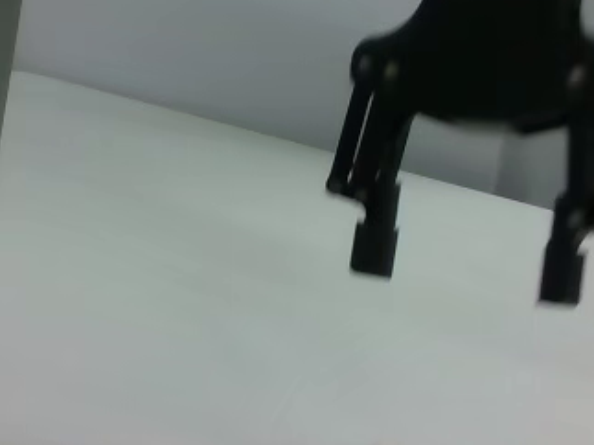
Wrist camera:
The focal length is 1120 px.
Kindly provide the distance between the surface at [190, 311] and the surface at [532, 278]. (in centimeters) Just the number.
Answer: 23.7
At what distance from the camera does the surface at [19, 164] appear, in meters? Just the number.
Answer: 0.676
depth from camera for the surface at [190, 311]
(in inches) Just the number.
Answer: 21.0
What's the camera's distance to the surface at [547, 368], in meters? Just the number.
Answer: 0.563
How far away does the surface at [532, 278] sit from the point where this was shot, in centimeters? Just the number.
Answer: 67.8
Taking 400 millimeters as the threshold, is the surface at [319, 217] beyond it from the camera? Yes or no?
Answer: Yes.
